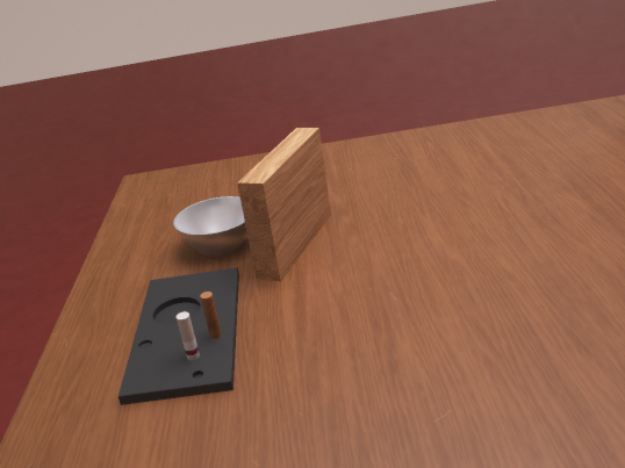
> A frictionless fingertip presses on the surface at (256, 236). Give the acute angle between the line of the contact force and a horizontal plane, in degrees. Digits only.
0
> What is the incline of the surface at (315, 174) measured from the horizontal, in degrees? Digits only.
90
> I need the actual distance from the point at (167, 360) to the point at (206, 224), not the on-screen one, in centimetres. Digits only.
27
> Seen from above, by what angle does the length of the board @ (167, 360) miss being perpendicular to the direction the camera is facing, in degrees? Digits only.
86
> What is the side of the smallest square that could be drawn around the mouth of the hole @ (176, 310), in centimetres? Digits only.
5
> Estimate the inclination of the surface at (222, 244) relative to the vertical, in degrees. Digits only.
30
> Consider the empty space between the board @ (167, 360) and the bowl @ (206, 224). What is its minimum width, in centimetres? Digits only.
4
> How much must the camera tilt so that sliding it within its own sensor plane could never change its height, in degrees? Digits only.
62
